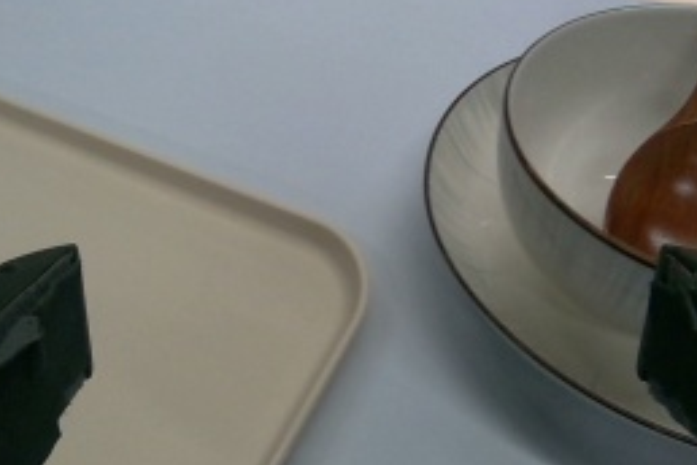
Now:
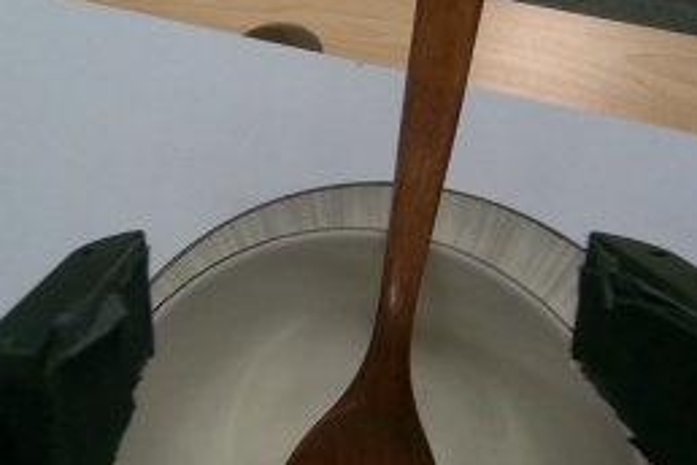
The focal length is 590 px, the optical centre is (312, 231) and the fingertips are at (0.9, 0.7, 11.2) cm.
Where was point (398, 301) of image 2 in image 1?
out of view
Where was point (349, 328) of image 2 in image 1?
[649, 106]
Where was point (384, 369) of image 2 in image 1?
out of view
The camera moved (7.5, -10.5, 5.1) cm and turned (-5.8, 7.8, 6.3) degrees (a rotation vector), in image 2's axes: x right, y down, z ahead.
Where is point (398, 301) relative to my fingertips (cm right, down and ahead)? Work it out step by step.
Match in image 1: out of view, so can't triangulate
Estimated depth: about 13.7 cm
Right of the camera = (x - centre x) * depth / focal length = (398 - 312) * 13.7 / 590 = 2.0 cm
Down from the camera = (y - centre y) * depth / focal length = (301 - 231) * 13.7 / 590 = 1.6 cm
Offset = (right, down, depth) - fingertips = (2.0, 1.6, 13.7) - (0.9, 0.7, 11.2) = (1.1, 0.9, 2.5) cm
Between the fingers? no
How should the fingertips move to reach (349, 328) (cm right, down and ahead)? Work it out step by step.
Match in image 1: (649, 106)
Lens distortion: small
Without the rotation = (649, 106) rotated by (5.8, -7.8, -6.3) degrees = (540, 21)
Shift in y = 21 - 328 = -307 px
Pixels from centre = 21 - 231 = -210 px
Depth = (focal length * move down - pixels from centre * move ahead) / shift = (590 * (-10.5) - (-210) * 5.1) / (-307) = (-6195 - (-1071)) / (-307) = -5124 / (-307) = 16.7 cm
Right of the camera = (x - centre x) * depth / focal length = (349 - 312) * 16.7 / 590 = 1.0 cm
Down from the camera = (y - centre y) * depth / focal length = (328 - 231) * 16.7 / 590 = 2.7 cm
Offset = (right, down, depth) - fingertips = (1.0, 2.7, 16.7) - (0.9, 0.7, 11.2) = (0.1, 2.0, 5.5) cm
Between the fingers? no
